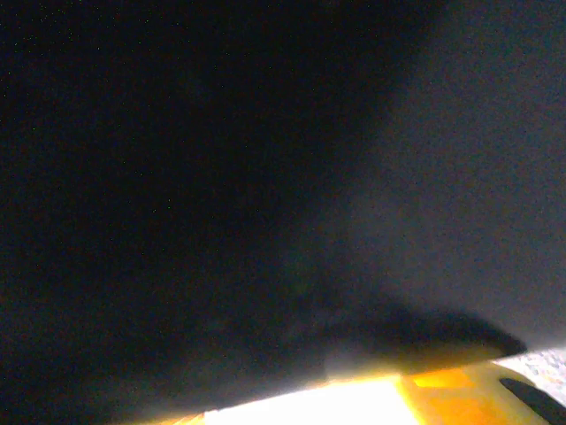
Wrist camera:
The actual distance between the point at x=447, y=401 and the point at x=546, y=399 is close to 0.6 inches.
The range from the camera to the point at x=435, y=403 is 2.3 inches.
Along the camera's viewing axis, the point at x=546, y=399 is 2.2 inches out.
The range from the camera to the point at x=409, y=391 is 2.4 inches.
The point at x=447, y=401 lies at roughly 2.3 inches from the camera.
